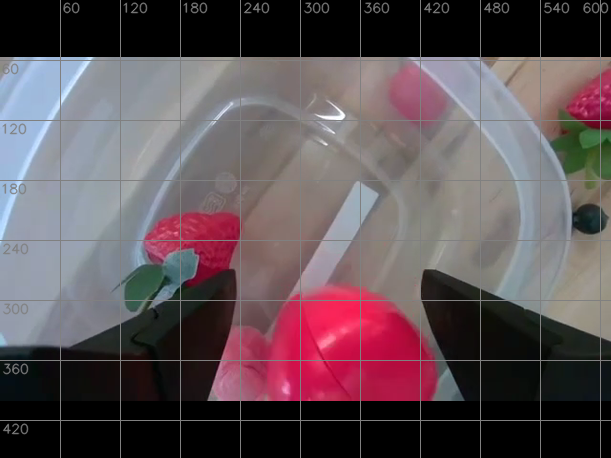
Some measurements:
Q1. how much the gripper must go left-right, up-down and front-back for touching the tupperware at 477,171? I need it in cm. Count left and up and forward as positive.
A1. [-7.3, +3.2, +5.6]

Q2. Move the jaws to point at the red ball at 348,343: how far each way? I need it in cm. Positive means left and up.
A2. [-0.2, -0.6]

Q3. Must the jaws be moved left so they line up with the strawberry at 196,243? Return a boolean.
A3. True

